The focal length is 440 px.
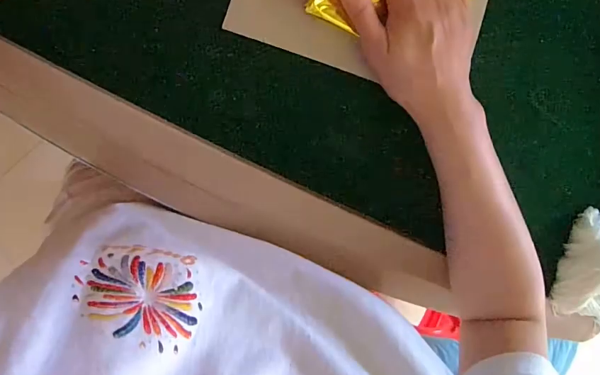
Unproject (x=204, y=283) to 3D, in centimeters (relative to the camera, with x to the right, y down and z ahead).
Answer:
(-5.1, 5.4, 23.3)

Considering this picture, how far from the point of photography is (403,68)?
27.6cm

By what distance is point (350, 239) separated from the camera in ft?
1.108

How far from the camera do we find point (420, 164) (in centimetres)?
34.6

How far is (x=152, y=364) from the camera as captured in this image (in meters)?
0.168

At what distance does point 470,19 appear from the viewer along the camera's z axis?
0.974 ft

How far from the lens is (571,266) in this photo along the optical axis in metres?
0.402

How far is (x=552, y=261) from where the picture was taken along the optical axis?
432mm

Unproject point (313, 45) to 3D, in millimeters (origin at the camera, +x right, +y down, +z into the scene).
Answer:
(10, -96, 285)

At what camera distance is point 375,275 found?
34.9cm

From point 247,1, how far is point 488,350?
33.5 centimetres

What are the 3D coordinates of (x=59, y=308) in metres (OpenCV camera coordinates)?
(-0.100, 0.055, 0.161)

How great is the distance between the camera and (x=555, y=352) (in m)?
0.817
